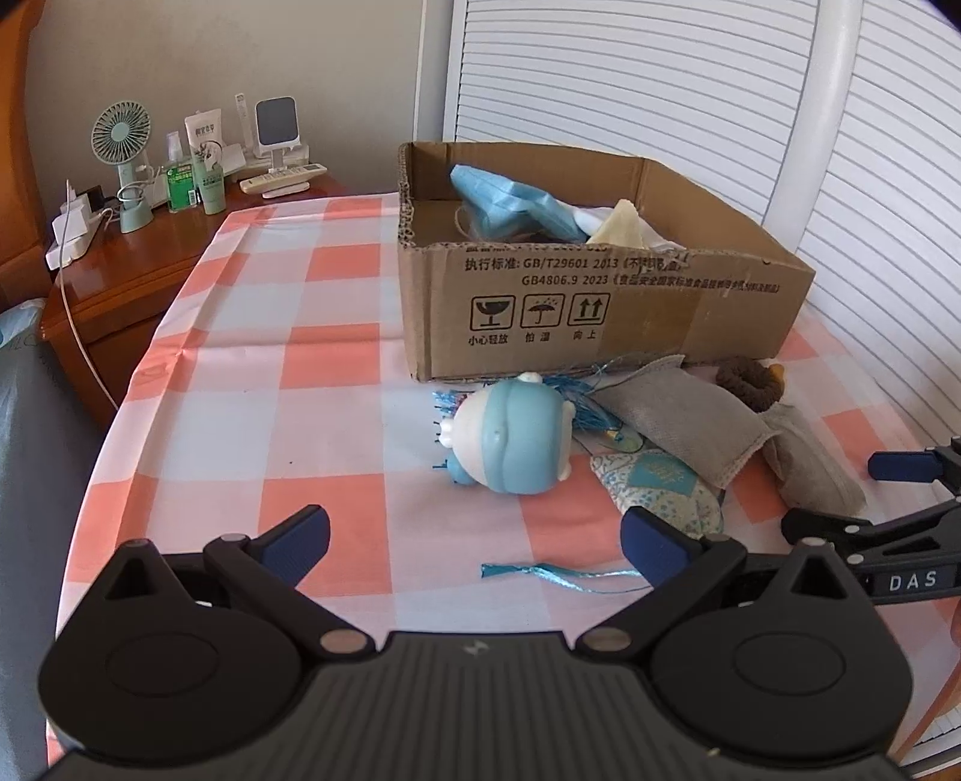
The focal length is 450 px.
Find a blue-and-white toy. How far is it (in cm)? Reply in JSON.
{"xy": [509, 435], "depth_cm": 16.2}
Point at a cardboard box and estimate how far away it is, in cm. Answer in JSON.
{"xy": [485, 310], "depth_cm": 20.3}
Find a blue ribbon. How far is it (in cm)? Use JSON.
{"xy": [558, 576], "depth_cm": 16.4}
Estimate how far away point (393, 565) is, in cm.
16.3
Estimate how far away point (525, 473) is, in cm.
16.5
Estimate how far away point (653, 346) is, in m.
0.24
